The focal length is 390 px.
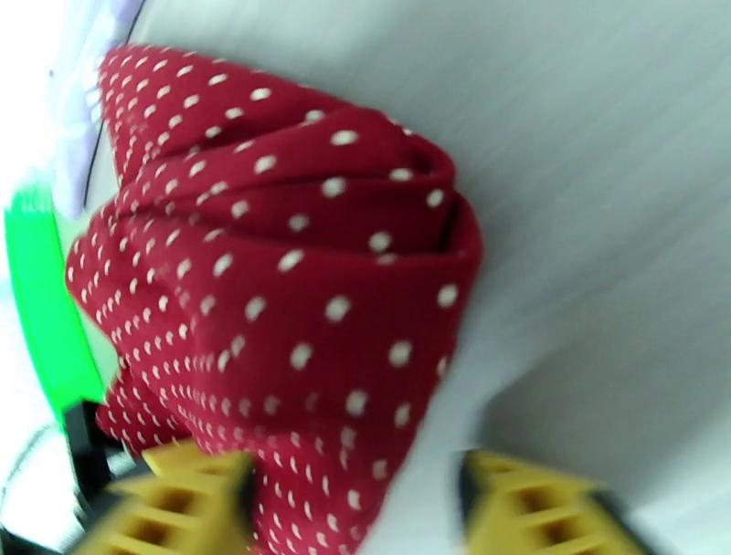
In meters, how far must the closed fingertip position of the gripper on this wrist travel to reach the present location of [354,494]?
0.009

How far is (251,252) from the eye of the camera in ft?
0.25

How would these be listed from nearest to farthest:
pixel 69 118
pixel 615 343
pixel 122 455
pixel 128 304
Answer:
pixel 615 343 < pixel 128 304 < pixel 69 118 < pixel 122 455

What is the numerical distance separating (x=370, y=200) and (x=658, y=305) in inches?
2.49

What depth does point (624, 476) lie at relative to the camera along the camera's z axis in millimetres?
69

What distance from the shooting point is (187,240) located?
0.09m

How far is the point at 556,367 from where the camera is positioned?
0.08 metres

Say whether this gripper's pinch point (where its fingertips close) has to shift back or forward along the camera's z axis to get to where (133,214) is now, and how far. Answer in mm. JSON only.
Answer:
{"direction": "forward", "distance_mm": 21}

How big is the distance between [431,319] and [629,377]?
4.7 cm

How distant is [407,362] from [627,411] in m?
0.05

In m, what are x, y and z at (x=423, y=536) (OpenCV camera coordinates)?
(0.022, 0.094, 0.118)

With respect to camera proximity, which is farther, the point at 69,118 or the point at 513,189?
the point at 69,118

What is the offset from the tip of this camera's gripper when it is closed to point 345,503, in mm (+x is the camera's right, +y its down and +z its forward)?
(-7, 12, 4)

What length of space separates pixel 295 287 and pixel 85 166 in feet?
0.90

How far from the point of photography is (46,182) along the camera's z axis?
17.16 inches

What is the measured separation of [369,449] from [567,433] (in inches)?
1.93

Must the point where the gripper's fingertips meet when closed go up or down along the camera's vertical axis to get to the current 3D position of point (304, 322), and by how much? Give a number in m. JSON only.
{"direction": "up", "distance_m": 0.041}

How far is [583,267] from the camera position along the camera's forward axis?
6.8 cm

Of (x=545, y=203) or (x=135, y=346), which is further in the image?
(x=135, y=346)

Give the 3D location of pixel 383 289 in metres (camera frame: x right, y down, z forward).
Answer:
(0.004, 0.001, 0.072)

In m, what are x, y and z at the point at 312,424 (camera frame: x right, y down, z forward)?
(-0.012, 0.033, 0.086)

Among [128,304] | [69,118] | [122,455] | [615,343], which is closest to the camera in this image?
[615,343]

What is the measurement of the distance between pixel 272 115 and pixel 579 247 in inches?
3.05

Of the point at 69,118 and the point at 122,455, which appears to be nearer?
the point at 69,118

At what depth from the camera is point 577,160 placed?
63 millimetres

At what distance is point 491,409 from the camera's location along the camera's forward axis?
8.9 cm

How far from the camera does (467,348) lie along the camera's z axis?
0.293 ft
